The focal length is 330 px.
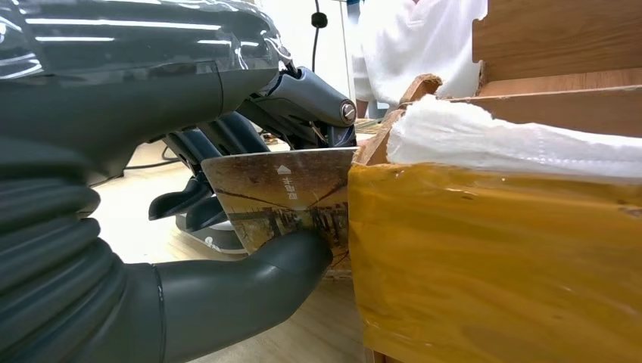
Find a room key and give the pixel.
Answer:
[291, 193]

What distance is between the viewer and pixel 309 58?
1.825 ft
